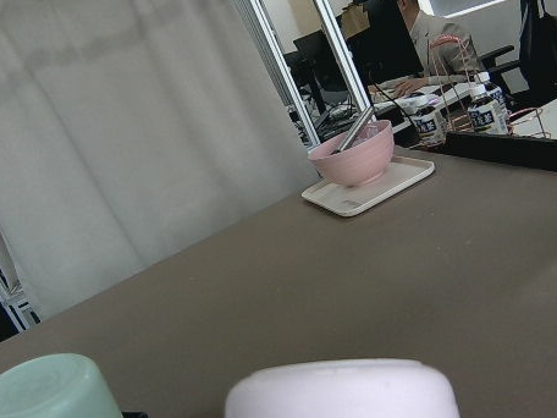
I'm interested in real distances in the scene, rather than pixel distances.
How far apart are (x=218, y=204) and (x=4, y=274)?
745mm

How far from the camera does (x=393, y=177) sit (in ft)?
3.863

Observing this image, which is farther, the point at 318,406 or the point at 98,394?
the point at 98,394

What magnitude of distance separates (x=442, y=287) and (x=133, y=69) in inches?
59.89

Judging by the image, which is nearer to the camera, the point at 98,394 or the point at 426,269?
the point at 98,394

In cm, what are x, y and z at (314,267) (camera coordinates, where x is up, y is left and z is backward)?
(-9.5, -6.0, -93.6)

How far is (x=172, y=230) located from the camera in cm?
200.3

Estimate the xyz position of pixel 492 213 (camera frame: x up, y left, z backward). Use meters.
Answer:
(-0.006, -0.316, -0.824)

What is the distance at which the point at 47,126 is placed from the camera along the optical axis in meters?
1.874

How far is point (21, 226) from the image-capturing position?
1.883m

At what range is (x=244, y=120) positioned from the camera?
2020mm

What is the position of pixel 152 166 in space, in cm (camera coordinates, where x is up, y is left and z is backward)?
(14.7, 43.7, -196.6)

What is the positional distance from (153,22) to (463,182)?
4.361ft

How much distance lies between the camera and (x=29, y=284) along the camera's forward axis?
1.912m

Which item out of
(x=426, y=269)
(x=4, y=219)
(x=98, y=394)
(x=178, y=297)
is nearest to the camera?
(x=98, y=394)

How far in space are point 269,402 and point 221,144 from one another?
1.914 meters

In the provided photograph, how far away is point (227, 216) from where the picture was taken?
6.717 feet

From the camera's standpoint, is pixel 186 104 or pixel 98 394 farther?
pixel 186 104

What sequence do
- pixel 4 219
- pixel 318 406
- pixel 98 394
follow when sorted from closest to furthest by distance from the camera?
pixel 318 406 → pixel 98 394 → pixel 4 219

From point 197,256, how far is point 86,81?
3.006 feet

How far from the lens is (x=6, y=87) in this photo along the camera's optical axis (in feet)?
6.002

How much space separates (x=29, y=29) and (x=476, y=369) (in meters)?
1.792

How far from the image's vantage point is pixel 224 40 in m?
1.978
